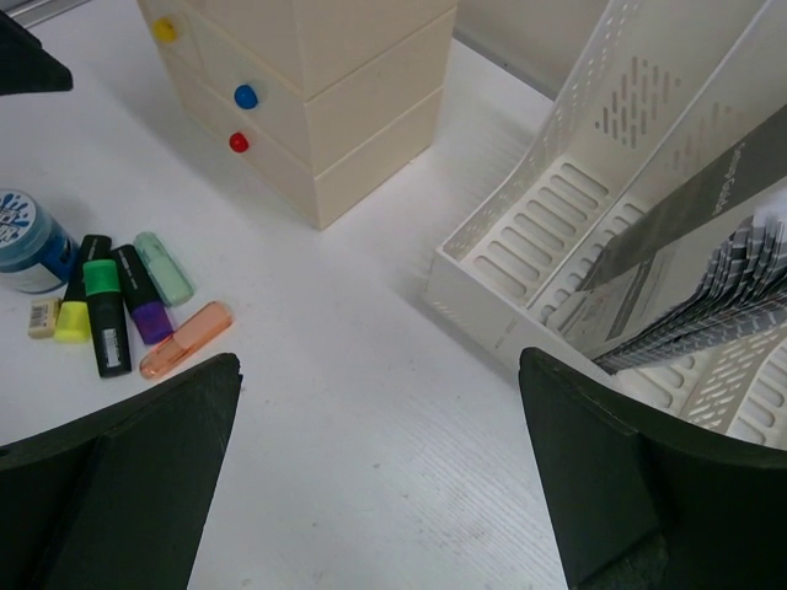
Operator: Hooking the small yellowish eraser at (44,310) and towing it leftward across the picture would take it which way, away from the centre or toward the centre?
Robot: away from the centre
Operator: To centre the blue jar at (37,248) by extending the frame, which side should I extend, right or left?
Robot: left
